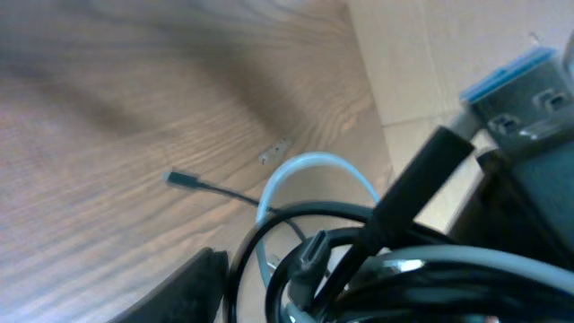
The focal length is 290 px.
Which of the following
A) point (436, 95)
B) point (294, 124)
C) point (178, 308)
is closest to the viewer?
point (178, 308)

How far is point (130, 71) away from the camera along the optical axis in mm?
274

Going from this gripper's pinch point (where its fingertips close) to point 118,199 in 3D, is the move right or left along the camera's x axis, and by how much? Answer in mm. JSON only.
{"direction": "left", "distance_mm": 146}

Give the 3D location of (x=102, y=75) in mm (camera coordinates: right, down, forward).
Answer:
(-164, -76, 254)

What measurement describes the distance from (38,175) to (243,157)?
21.1 centimetres

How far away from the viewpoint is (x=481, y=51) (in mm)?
666

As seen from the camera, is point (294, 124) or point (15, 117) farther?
point (294, 124)

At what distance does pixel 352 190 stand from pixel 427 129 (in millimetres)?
323

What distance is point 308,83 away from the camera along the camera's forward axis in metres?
0.54

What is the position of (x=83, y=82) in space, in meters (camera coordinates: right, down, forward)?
(-0.171, -0.066, 0.241)

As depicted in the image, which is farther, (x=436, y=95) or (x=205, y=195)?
(x=436, y=95)

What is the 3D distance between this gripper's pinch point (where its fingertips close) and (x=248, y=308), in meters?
0.29

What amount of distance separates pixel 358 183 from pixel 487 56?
1.371 ft

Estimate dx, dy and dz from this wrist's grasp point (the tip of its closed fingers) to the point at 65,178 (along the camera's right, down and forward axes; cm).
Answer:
(-17.0, -2.1, 12.6)

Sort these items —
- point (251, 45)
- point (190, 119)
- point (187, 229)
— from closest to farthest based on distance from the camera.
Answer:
point (187, 229), point (190, 119), point (251, 45)

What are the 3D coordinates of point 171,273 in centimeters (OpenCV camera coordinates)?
(-11.2, 10.7, 27.7)

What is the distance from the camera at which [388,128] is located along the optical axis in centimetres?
84.6

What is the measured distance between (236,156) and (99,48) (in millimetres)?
179

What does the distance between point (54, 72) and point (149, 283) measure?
19.1 centimetres

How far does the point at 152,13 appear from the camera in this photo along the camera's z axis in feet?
0.99

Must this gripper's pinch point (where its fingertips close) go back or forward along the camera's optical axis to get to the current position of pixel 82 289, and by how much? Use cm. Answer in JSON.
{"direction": "forward", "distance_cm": 12.4}

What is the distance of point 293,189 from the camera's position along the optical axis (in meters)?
0.46

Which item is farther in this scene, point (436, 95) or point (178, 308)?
point (436, 95)

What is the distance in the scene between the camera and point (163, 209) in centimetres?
28.1

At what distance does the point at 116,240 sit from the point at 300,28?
47.7 centimetres

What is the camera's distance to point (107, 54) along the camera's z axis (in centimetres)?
25.9

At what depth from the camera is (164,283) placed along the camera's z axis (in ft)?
0.88
